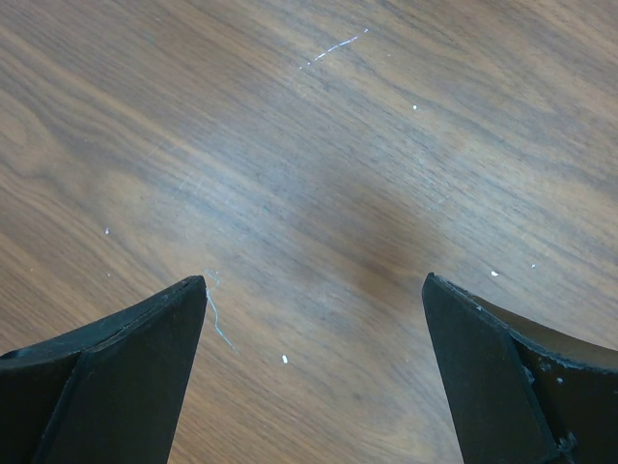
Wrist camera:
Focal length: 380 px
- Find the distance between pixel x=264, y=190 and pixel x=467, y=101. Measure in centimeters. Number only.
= 13.0
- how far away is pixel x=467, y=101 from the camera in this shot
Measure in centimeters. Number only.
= 21.1
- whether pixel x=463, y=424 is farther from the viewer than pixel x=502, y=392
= yes
